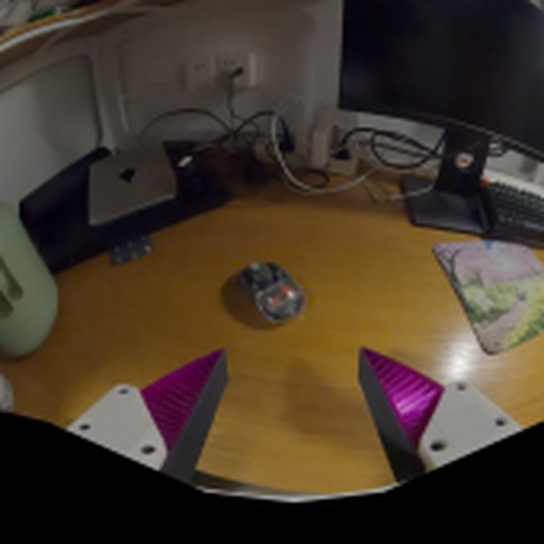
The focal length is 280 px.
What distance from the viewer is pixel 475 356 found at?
27.0 cm

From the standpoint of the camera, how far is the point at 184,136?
691 mm

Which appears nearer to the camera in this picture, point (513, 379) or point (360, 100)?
point (513, 379)

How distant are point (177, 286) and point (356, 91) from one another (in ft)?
1.24

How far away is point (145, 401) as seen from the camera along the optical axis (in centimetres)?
10.1

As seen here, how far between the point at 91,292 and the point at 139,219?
0.15 metres

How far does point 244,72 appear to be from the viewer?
51.7 cm

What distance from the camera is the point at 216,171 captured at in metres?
0.59

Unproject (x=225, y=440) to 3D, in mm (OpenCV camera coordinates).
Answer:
(-48, 164, 234)

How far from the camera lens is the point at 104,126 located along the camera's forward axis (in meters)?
0.63

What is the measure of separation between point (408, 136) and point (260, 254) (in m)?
0.48

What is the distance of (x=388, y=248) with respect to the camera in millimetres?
409

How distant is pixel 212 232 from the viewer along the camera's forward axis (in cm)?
44.9

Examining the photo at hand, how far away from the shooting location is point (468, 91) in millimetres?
270

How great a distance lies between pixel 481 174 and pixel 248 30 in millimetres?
617

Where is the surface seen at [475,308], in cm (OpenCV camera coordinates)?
(28.2, 5.9, 31.5)

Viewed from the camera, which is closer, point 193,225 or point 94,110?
point 193,225

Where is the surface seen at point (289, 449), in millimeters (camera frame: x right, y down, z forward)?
(13, 170, 227)

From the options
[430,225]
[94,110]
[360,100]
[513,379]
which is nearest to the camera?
[513,379]

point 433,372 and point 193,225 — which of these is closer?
point 433,372

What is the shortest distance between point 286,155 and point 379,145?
0.21 metres

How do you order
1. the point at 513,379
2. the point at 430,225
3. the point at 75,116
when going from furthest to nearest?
the point at 75,116, the point at 430,225, the point at 513,379

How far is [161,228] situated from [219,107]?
1.258ft
